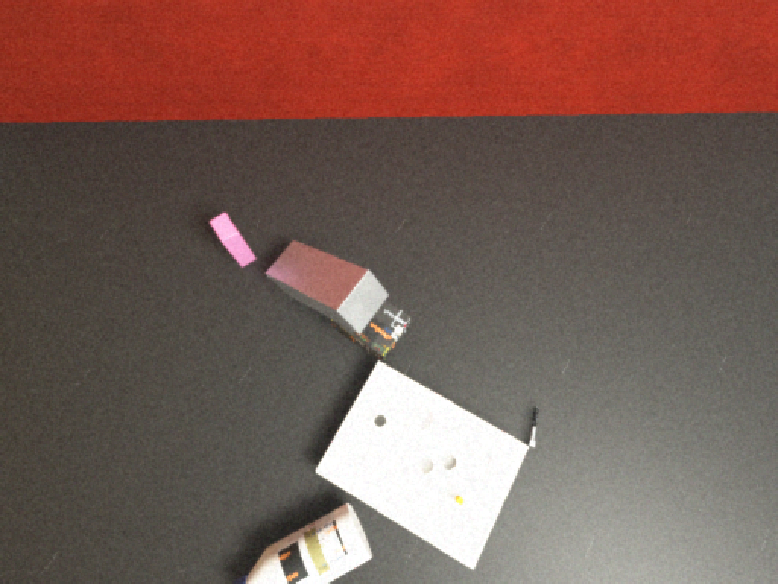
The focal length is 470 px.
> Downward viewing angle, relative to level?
72°
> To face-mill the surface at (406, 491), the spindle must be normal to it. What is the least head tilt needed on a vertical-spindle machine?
0°
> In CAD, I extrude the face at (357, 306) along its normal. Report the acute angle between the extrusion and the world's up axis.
56°
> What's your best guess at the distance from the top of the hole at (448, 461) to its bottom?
1cm
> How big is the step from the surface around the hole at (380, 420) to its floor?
2cm
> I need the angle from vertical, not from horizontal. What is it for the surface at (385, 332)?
89°
